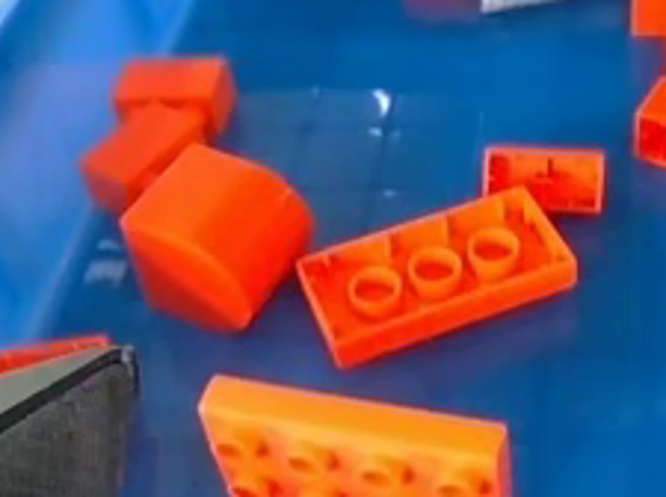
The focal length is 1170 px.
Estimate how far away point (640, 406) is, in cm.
25.2
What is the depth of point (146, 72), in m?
0.321
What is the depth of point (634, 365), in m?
0.260
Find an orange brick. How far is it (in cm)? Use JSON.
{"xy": [327, 457], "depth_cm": 22.5}
